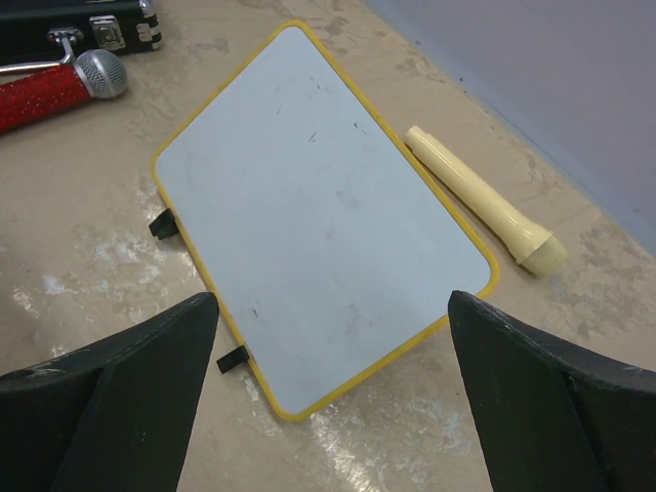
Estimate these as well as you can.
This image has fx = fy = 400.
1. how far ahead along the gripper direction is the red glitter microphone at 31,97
303 mm
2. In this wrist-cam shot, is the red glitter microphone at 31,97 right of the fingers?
no
